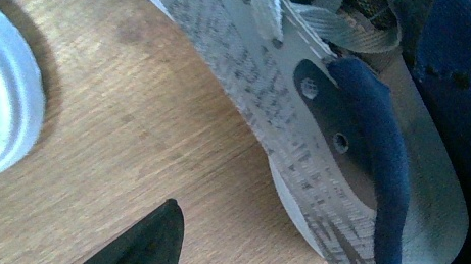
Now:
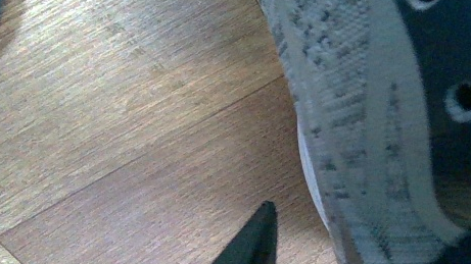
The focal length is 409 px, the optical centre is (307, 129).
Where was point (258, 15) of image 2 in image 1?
[231, 102]
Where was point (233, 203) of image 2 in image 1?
[225, 244]
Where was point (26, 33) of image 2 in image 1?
[62, 127]
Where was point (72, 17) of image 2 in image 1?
[95, 113]
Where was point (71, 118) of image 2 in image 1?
[96, 187]
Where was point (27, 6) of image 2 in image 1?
[63, 108]
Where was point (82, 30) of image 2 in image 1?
[103, 121]
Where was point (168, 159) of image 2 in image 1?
hidden
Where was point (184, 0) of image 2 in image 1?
[178, 94]
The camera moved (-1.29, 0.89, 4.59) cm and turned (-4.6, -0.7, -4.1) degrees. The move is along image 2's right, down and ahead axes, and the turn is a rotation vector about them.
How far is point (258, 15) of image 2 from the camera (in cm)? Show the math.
Match in image 1: (231, 102)
Lens distortion: small
Corrected for the turn = (231, 102) rotated by (4.6, 0.7, 4.1) degrees = (239, 64)
Shift in y = 64 - 15 = 49 px
Pixels from centre = 64 - 129 = -65 px
Depth = (focal length × move down - pixels from centre × move ahead) / shift = (409 × 0.89 - (-65) × 4.59) / 49 = (364.01 - (-298.35)) / 49 = 662.36 / 49 = 13.5 cm
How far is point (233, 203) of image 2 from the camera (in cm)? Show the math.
Match in image 1: (225, 244)
Lens distortion: small
Corrected for the turn = (225, 244) rotated by (4.6, 0.7, 4.1) degrees = (225, 203)
Shift in x = 225 - 233 = -8 px, too small to triangulate
Depth ≈ 16.4 cm
